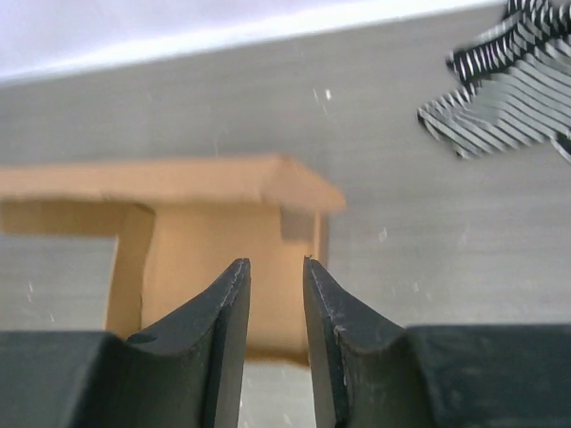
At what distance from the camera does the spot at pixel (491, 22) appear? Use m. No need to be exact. 0.50 m, roughly.
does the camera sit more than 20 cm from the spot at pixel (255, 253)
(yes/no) Yes
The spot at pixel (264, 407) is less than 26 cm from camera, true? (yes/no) No
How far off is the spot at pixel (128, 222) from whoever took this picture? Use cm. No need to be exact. Its depth is about 48 cm.
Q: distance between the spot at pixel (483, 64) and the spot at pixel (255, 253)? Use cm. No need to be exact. About 38 cm.
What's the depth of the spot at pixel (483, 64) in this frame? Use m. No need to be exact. Approximately 0.47 m.
